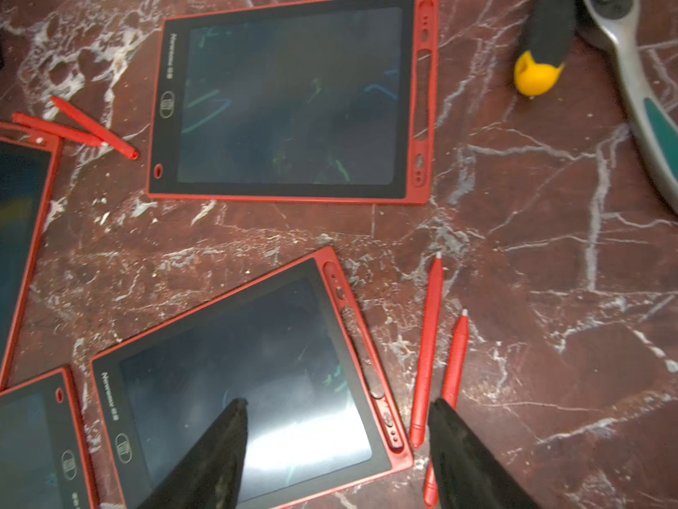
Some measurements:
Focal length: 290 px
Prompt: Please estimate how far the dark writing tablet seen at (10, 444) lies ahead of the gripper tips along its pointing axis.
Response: 8.7 cm

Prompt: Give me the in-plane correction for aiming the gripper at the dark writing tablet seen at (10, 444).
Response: 28.4 cm left and 16.3 cm down

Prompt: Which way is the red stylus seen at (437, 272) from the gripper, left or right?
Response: right

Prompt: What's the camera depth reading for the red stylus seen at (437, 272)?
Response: 18.8 cm

